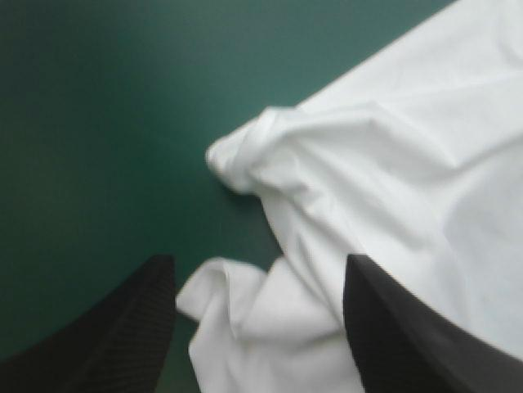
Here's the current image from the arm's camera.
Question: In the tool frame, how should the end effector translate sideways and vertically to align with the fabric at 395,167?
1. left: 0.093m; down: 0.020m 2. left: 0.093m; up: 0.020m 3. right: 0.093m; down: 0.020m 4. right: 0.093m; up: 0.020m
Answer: 3

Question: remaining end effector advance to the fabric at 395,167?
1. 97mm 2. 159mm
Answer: 2

